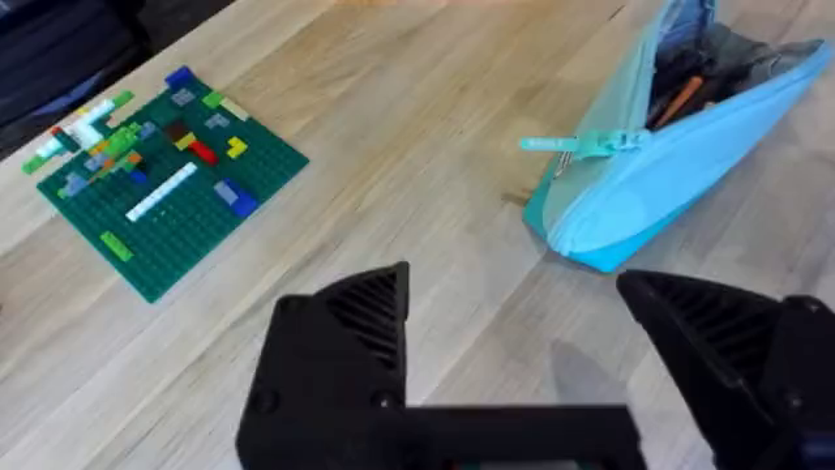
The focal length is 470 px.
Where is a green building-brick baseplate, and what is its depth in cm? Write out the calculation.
Position in the image: (187, 223)
Edge pixels: (94, 245), (236, 117)
Span in the image = sqrt((236 - 94)^2 + (245 - 117)^2) = 191 px
Physical span: about 15.1 cm
Depth = focal length * physical span / span in the image = 470 * 15.1 / 191 = 37.2 cm
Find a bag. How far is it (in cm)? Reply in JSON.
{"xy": [628, 175], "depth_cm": 27.9}
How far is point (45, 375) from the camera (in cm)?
32.8
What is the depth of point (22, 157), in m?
0.413
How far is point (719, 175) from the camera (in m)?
0.334
